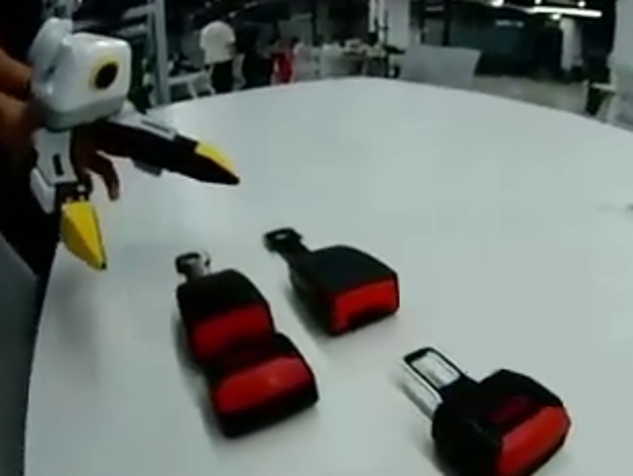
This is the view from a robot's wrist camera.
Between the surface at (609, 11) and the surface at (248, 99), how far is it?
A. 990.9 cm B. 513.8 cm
B

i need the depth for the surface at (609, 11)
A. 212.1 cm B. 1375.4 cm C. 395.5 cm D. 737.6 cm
C

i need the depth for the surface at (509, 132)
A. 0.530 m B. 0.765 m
B

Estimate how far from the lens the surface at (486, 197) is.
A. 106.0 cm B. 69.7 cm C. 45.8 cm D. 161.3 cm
C

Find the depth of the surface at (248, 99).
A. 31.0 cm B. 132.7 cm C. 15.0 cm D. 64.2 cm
B

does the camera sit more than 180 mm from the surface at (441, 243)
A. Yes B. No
A

